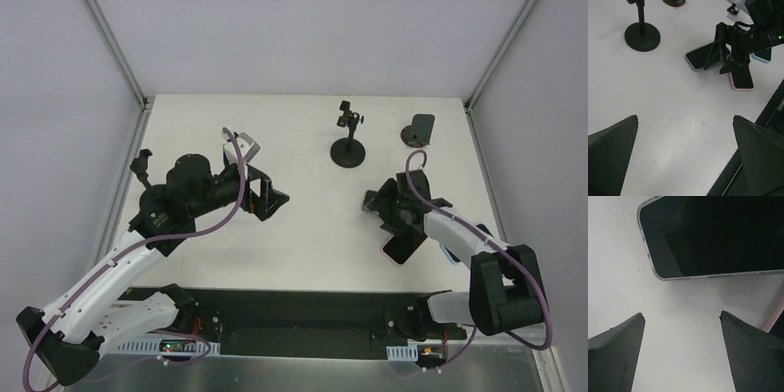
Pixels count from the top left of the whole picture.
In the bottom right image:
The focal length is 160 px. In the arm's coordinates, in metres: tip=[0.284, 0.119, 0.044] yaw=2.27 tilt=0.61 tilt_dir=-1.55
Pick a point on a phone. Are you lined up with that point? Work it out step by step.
Phone: at (728, 232)
Spot straight below the gripper: (696, 299)
Offset right in the picture ≈ 0.028 m
Offset up in the picture ≈ 0.073 m
Picture right, in the arm's axes = (cos(yaw), sin(yaw)) = (cos(2.27), sin(2.27)) = (-0.644, 0.765)
Picture up, in the arm's axes = (-sin(yaw), cos(yaw)) = (-0.765, -0.644)
Move = offset right × picture right + offset up × picture up = 0.028 × (-0.644, 0.765) + 0.073 × (-0.765, -0.644) = (-0.074, -0.026) m
Target = tip + move = (0.284, 0.119) + (-0.074, -0.026) = (0.210, 0.093) m
Distance to move = √((-0.074)² + (-0.026)²) = 0.078 m
Lined up (within 0.02 m)? 0.078 ≥ 0.02, so no
